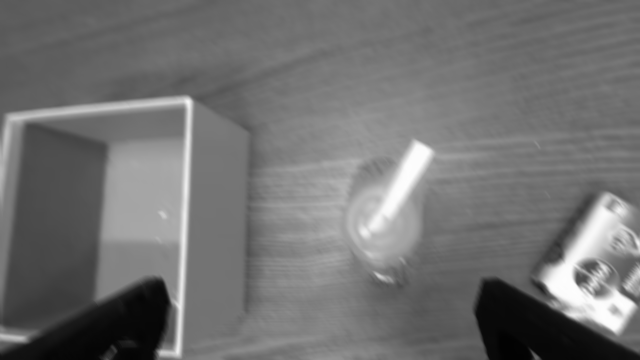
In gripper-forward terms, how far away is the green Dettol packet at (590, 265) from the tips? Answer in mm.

117 millimeters

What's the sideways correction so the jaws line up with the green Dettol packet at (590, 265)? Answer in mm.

199 millimeters to the right

